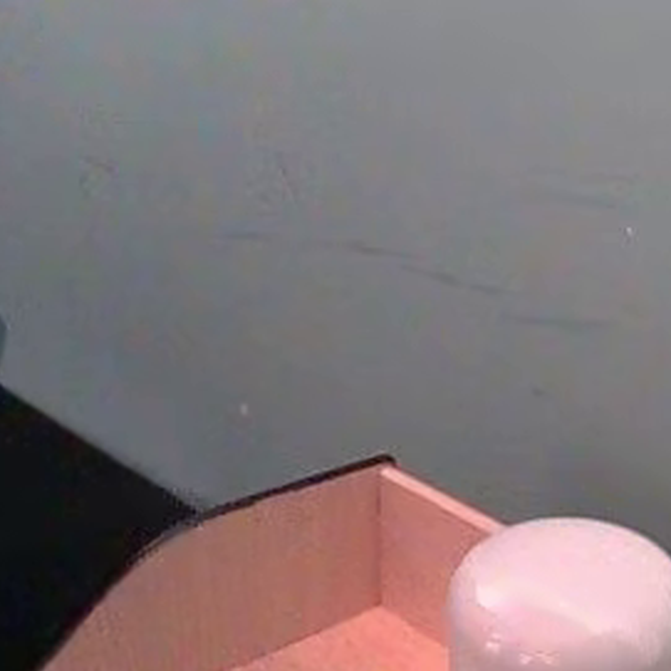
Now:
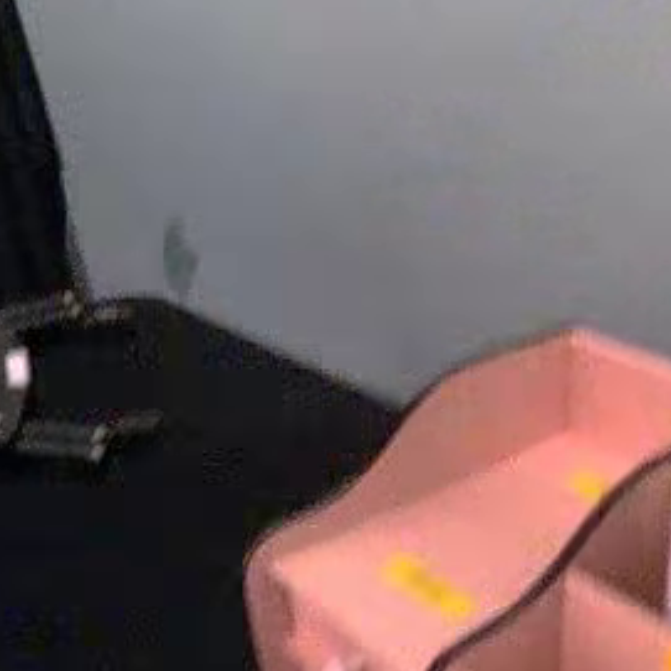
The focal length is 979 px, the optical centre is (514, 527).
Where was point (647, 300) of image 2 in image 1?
[507, 419]
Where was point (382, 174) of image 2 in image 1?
[194, 238]
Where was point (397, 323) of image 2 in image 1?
[218, 423]
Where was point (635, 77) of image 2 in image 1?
[486, 119]
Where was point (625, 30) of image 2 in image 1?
[473, 55]
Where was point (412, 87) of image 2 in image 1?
[222, 129]
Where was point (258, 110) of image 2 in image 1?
[60, 153]
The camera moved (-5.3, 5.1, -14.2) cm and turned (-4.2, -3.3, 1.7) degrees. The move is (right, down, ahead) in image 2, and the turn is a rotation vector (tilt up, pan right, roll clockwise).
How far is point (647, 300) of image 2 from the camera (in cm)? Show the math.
In image 1: (507, 419)
Lens distortion: small
Without the rotation = (507, 419) rotated by (4.2, 3.3, -1.7) degrees = (559, 345)
Disparity in x = 559 - 647 = -88 px
Pixels from centre = 559 - 514 = 45 px
Depth = (focal length × move right - pixels from centre × move ahead) / disparity = (979 × (-5.3) - 45 × (-14.2)) / (-88) = (-5188.7 - (-639)) / (-88) = -4549.7 / (-88) = 51.7 cm
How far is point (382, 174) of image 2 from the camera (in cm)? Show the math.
In image 1: (194, 238)
Lens distortion: small
Without the rotation = (194, 238) rotated by (4.2, 3.3, -1.7) degrees = (239, 173)
Disparity in x = 239 - 382 = -143 px
Pixels from centre = 239 - 514 = -275 px
Depth = (focal length × move right - pixels from centre × move ahead) / disparity = (979 × (-5.3) - (-275) × (-14.2)) / (-143) = (-5188.7 - 3905) / (-143) = -9093.7 / (-143) = 63.6 cm
